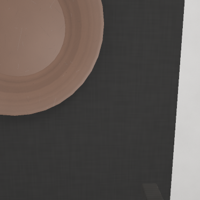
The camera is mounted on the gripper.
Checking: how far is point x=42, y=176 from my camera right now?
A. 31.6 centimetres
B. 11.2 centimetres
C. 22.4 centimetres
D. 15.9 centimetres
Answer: C.
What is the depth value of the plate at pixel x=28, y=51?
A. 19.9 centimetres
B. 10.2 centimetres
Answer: A.
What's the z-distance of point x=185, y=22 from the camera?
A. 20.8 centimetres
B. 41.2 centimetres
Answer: A.
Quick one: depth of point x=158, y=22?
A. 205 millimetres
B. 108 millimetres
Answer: A.
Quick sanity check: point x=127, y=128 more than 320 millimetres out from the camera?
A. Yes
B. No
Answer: B.
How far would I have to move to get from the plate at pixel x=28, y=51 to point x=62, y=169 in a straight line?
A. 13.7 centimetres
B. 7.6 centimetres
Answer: A.
